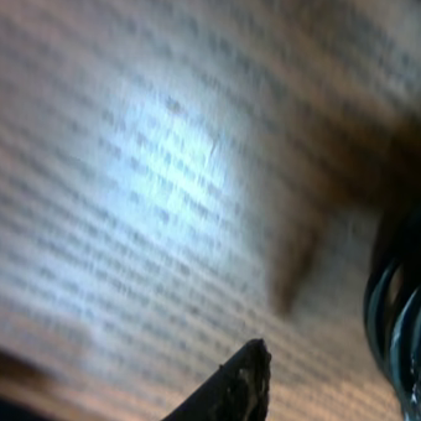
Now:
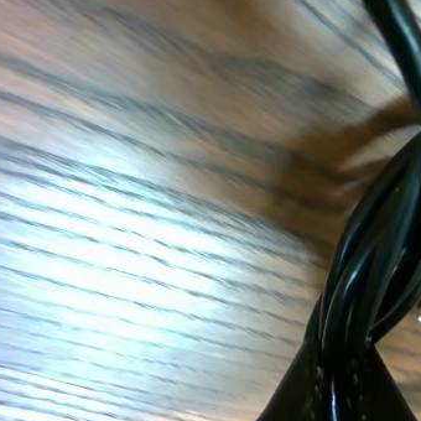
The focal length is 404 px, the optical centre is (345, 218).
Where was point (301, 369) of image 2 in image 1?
on the gripper
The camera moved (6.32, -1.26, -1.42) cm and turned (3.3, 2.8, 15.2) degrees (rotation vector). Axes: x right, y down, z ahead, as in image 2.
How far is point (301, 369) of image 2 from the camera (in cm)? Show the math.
Match in image 1: it moves with the camera, so can't triangulate
Depth by eye: about 7.5 cm
